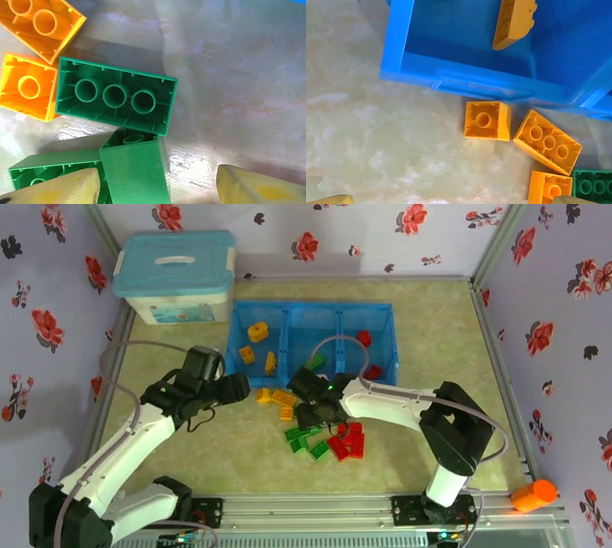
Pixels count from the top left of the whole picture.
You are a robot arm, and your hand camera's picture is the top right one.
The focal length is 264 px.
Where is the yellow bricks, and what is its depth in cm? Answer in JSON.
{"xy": [547, 142], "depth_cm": 24.3}
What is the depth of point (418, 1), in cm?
23.3
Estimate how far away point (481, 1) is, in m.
0.251
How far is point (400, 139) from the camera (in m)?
0.221
